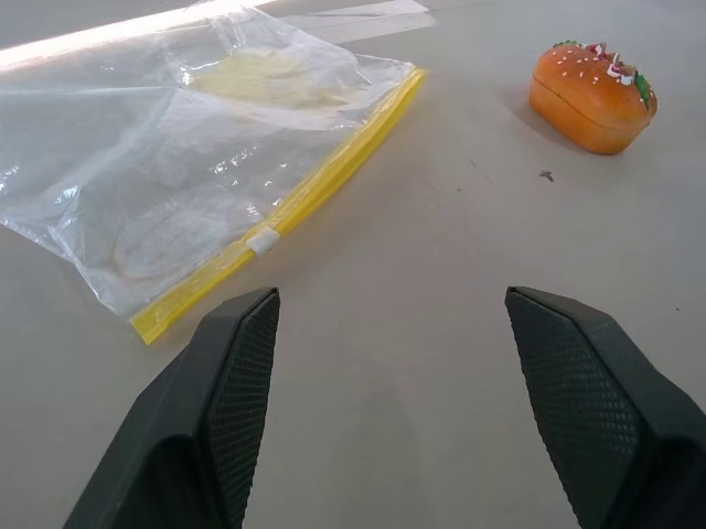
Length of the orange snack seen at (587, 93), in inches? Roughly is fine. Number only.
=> 3
